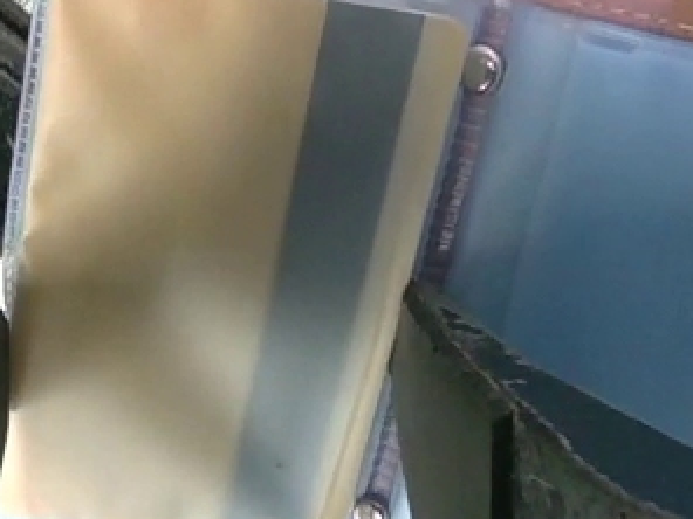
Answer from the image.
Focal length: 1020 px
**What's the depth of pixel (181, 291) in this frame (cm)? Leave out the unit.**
13.2

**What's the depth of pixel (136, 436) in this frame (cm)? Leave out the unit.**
13.7

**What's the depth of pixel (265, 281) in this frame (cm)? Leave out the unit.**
13.4

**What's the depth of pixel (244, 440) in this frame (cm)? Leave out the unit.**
13.9

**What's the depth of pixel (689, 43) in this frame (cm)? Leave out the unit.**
14.3

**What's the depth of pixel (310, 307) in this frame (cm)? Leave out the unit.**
13.6

